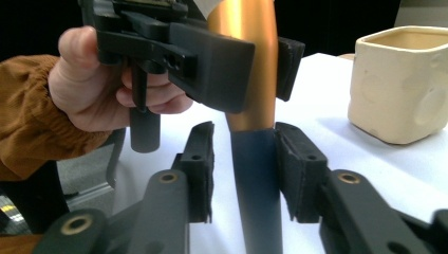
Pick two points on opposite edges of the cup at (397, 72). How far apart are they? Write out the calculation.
Real size ~ 13.5 cm
Endpoints: (397, 28), (397, 143)
Size in pixels = 143 - 28 = 115 px
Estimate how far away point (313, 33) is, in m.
1.049
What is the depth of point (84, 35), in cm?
10.2
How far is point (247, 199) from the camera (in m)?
0.092
